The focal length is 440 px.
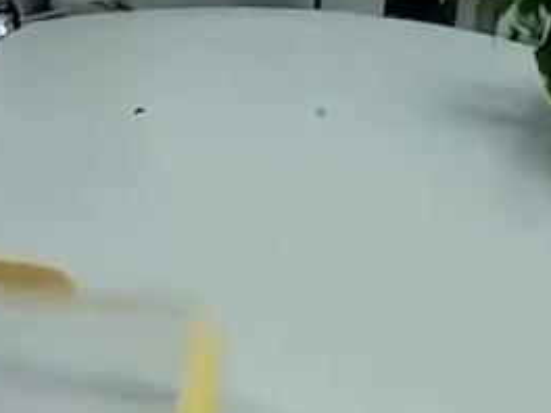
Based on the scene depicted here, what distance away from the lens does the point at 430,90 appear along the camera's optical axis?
592 mm

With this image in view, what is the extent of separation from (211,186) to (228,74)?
28.0cm

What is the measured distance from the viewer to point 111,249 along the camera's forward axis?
0.991 feet

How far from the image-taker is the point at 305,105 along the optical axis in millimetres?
516

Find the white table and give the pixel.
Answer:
[401, 230]

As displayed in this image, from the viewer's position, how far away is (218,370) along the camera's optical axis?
22.7 cm

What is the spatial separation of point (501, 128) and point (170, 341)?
0.490m

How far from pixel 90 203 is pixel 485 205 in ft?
1.154

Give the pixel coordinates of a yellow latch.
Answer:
(197, 384)

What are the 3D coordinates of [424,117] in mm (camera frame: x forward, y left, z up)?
(512, -187, 107)

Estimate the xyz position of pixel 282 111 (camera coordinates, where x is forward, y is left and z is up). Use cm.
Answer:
(50.0, -1.1, 10.9)

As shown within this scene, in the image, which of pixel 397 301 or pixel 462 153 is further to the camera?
pixel 462 153

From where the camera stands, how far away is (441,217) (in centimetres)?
35.6

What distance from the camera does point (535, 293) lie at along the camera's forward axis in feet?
0.956

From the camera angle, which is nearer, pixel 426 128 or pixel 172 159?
pixel 172 159

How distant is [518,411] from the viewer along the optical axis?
0.703 ft

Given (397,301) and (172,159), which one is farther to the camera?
(172,159)

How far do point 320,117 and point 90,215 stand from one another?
0.912 feet

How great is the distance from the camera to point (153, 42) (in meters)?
0.733
